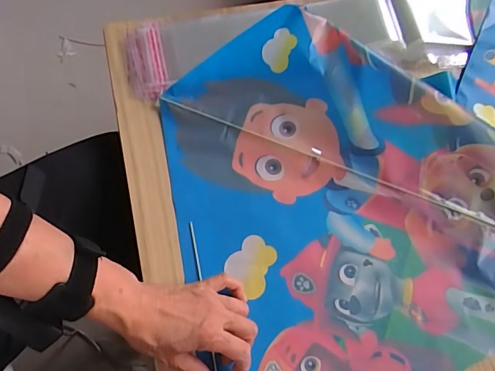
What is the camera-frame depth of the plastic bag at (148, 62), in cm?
52.3
